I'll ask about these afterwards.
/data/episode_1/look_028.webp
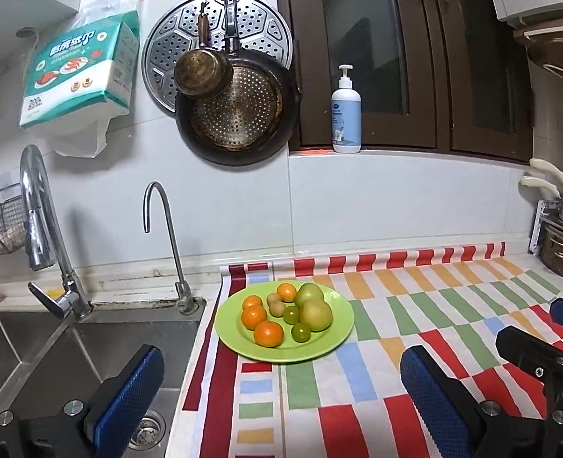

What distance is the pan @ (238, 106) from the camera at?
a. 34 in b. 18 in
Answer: b. 18 in
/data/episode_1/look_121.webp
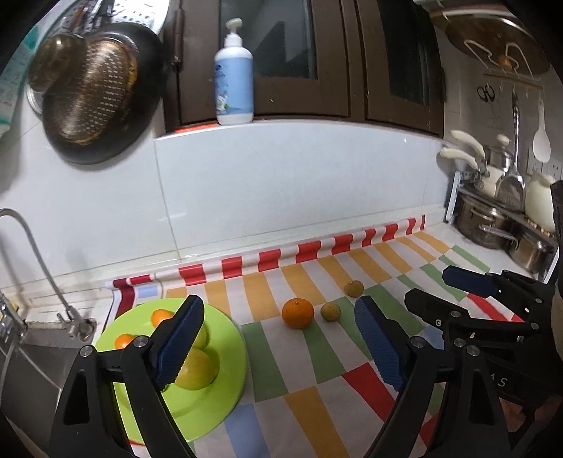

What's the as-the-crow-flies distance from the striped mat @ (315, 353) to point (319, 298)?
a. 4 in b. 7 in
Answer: a. 4 in
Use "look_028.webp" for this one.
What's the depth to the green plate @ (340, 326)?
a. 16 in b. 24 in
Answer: a. 16 in
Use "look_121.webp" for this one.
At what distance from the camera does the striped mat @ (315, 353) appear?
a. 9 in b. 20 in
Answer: a. 9 in
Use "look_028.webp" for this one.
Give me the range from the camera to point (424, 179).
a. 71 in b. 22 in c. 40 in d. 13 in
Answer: b. 22 in
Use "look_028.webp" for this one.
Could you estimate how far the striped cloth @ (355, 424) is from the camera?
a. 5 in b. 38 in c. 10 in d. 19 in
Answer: c. 10 in
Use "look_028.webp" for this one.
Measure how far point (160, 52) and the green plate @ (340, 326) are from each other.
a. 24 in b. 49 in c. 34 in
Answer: a. 24 in
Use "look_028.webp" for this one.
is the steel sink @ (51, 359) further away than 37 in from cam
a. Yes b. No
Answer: b. No
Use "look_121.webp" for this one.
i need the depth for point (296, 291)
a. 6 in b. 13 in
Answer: b. 13 in
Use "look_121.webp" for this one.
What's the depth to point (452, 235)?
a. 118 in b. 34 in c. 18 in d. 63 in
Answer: c. 18 in
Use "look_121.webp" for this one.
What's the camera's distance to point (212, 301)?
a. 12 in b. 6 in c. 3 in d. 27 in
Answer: a. 12 in
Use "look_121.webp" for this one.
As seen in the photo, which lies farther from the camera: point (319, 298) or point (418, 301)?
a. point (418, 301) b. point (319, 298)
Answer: b. point (319, 298)
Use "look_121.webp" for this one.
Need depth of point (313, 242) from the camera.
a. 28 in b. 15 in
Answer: b. 15 in
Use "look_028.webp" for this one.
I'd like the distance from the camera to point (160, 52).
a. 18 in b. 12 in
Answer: a. 18 in
